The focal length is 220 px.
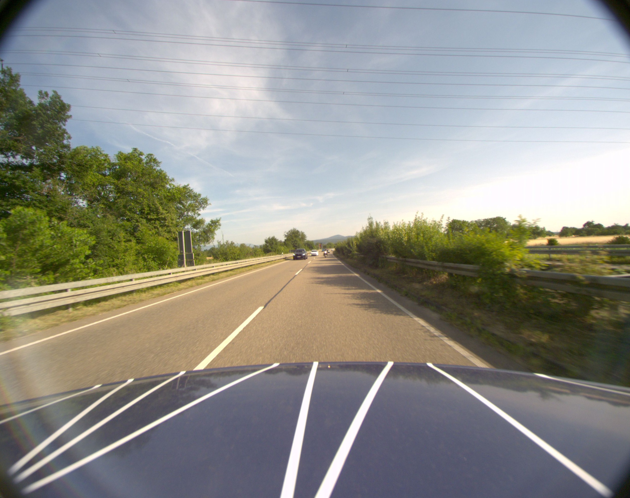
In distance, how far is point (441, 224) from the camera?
29.1 feet

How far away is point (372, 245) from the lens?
1389 centimetres

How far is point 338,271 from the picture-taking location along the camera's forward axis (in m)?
16.4

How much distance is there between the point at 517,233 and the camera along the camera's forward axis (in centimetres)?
498

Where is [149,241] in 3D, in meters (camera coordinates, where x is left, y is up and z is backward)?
(11.27, 0.68, -14.91)

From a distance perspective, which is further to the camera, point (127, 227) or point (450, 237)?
point (127, 227)

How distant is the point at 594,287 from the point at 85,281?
46.8 feet

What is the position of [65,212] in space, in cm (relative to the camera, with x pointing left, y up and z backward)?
(1780, 275, -1570)

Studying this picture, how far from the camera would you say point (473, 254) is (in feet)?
17.4

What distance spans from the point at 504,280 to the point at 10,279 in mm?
14337

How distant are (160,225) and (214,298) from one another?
1005 inches

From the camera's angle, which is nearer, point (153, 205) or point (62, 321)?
point (62, 321)

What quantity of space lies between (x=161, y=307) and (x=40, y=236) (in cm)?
525

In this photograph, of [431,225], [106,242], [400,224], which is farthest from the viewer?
[106,242]

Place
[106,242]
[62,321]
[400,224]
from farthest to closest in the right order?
[106,242], [400,224], [62,321]

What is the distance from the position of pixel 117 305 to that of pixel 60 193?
1765cm

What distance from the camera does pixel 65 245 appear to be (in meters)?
8.16

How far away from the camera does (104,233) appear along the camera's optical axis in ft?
64.9

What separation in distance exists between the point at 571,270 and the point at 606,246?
13.4 metres

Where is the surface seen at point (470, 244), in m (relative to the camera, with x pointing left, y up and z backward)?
(-3.71, 0.16, -5.33)

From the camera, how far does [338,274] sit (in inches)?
557

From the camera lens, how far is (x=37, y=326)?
5.31 meters

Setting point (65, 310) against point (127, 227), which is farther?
point (127, 227)
